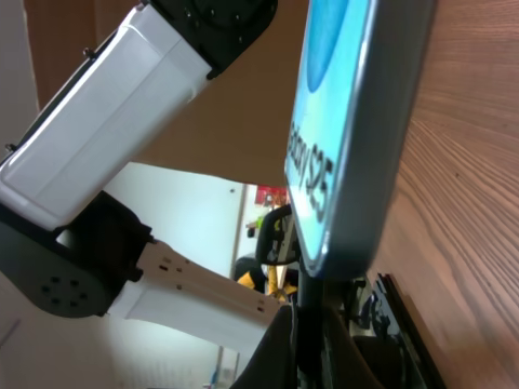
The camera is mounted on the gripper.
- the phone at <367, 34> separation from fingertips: 7.7cm
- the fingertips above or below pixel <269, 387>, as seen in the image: above
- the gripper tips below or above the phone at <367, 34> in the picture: below
